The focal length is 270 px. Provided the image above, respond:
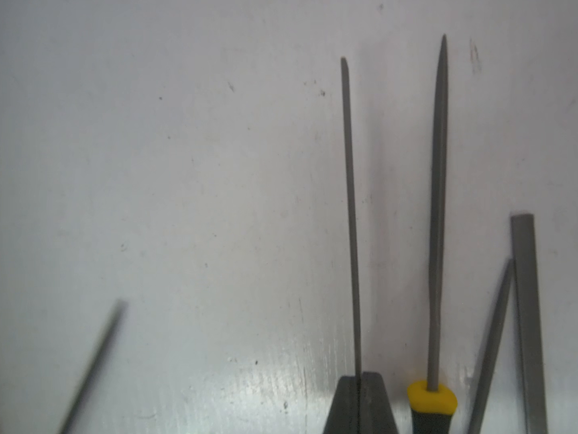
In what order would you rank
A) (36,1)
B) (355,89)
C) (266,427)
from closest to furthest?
(266,427)
(355,89)
(36,1)

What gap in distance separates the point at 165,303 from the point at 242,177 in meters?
0.06

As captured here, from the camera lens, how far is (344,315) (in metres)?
0.10

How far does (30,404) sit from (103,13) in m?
0.15

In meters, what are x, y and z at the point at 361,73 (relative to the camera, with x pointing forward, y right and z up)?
(0.096, 0.027, 0.048)

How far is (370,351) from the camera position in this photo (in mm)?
97

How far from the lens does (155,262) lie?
11.8 cm

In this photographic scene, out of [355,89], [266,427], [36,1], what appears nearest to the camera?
[266,427]

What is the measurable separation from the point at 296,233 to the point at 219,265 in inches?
1.32

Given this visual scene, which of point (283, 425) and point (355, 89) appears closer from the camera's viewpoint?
point (283, 425)

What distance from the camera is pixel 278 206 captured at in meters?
0.10

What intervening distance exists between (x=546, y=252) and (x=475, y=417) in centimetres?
6.2

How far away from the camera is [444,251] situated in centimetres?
9.0

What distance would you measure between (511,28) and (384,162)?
0.197ft

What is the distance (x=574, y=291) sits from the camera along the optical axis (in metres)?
0.08

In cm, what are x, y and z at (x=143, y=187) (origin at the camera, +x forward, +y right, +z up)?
(11.8, -5.6, 1.1)

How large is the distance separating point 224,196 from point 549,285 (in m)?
0.12

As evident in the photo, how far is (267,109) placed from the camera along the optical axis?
0.345 feet

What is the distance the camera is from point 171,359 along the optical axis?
0.12 meters

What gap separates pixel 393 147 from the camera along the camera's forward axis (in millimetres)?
94

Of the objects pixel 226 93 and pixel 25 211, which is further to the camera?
pixel 25 211

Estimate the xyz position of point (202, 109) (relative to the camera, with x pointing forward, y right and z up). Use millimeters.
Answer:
(111, -32, 38)

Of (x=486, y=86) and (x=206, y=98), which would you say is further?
(x=206, y=98)
